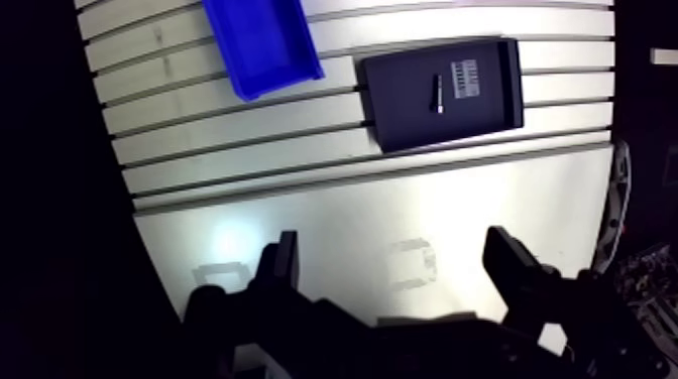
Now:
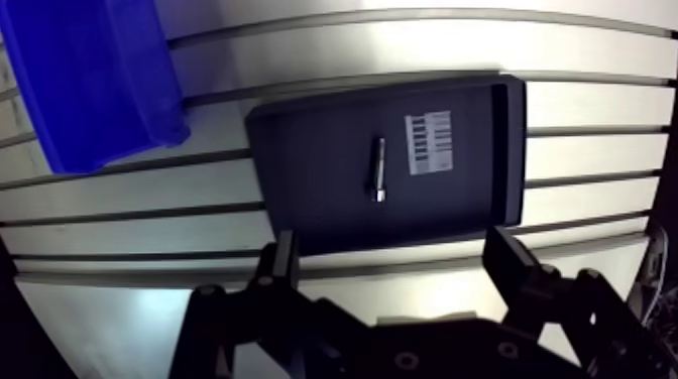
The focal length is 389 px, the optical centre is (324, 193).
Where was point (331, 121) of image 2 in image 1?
[409, 66]
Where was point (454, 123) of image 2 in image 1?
[478, 66]
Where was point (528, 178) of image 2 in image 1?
[525, 101]
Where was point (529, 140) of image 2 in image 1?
[523, 77]
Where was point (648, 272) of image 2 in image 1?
[618, 172]
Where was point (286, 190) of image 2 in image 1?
[382, 110]
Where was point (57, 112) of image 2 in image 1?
[231, 57]
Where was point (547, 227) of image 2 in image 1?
[540, 135]
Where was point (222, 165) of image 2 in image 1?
[339, 97]
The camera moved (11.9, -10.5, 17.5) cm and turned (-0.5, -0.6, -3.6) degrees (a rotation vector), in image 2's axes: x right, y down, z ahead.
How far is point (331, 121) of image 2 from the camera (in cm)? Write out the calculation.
Match in image 1: (409, 66)
Lens distortion: too large to triangulate
Depth ≈ 29.4 cm
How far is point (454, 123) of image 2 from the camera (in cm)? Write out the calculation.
Match in image 1: (478, 66)
Lens distortion: too large to triangulate
Depth ≈ 29.0 cm
